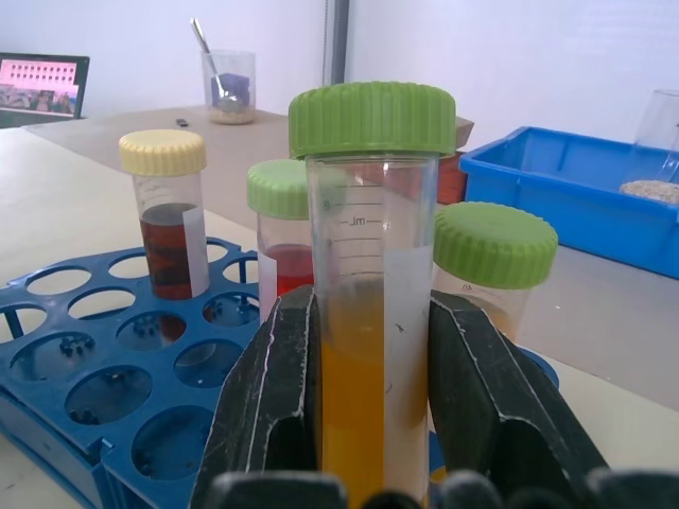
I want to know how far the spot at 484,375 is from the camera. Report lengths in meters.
That's 0.062 m.

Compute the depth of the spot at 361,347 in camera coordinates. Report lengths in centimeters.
7.9 cm from the camera.

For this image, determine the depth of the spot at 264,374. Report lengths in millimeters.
The spot at 264,374 sits about 62 mm away.

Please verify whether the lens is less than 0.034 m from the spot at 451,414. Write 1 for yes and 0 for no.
0

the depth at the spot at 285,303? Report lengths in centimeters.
The depth is 8.1 cm.

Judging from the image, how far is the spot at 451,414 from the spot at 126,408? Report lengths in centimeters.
They're about 13.1 cm apart.

